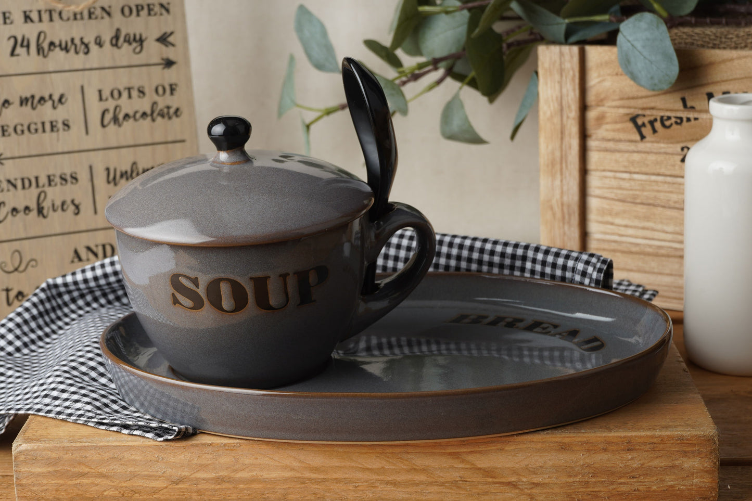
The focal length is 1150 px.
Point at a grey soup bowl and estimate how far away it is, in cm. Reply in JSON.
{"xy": [256, 261], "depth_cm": 52.0}
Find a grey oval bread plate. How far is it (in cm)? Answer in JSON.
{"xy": [429, 368], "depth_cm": 59.1}
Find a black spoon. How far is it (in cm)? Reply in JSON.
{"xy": [371, 138], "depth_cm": 57.0}
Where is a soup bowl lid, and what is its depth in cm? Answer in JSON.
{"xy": [238, 195], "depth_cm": 52.6}
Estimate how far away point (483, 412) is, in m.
0.522
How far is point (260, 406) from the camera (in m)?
0.526
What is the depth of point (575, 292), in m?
0.650
